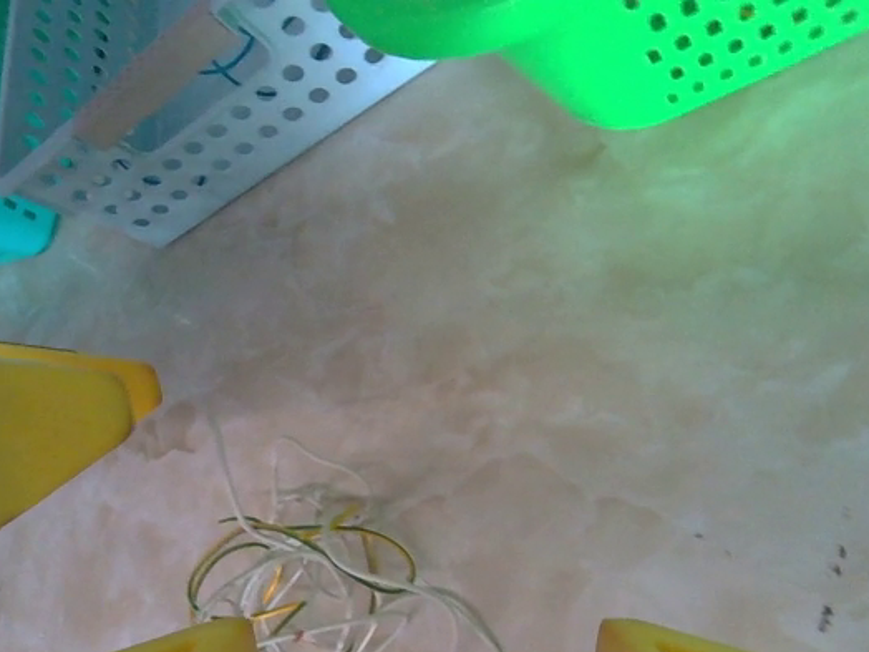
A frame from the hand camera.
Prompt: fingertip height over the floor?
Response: 102 millimeters

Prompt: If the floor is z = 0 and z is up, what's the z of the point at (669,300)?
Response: 0 millimeters

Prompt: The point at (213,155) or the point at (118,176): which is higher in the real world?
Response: The point at (118,176)

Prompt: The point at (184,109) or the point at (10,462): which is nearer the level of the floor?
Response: The point at (184,109)

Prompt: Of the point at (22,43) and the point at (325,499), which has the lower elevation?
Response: The point at (325,499)

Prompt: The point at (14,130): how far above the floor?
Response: 78 millimeters

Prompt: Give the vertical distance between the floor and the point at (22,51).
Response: 79 millimeters

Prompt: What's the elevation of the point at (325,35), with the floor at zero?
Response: 44 millimeters

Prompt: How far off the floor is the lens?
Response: 185 millimeters

